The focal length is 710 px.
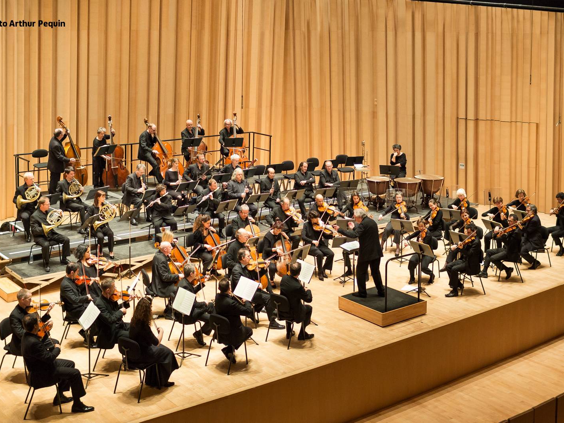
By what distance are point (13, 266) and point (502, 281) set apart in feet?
22.0

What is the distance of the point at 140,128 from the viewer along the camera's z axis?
13568 mm

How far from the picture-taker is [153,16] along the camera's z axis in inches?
522

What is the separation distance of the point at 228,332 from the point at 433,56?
992cm

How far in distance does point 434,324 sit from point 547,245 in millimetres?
4421

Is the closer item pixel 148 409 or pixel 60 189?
pixel 148 409

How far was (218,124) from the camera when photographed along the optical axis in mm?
14413

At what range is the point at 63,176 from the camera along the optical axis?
10911mm

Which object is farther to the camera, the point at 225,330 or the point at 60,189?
the point at 60,189

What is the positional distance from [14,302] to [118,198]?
331cm

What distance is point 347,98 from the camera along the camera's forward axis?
15.2 meters

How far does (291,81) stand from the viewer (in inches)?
597

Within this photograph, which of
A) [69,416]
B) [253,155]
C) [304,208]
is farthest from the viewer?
[253,155]

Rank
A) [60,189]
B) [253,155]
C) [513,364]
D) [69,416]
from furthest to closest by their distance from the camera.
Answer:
1. [253,155]
2. [60,189]
3. [513,364]
4. [69,416]

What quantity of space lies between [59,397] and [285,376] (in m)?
2.00

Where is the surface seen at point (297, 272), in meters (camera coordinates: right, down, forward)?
(0.16, 0.66, 7.53)

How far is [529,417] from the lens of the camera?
577 centimetres

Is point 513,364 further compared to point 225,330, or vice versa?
point 513,364

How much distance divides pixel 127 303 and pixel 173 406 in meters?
1.29

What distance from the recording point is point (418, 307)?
864 cm

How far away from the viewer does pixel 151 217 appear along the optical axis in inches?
415

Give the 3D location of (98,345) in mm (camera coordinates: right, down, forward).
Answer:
(-1794, 1316, 6909)

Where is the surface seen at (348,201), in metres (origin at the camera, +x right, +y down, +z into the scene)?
(1.20, -0.18, 12.67)
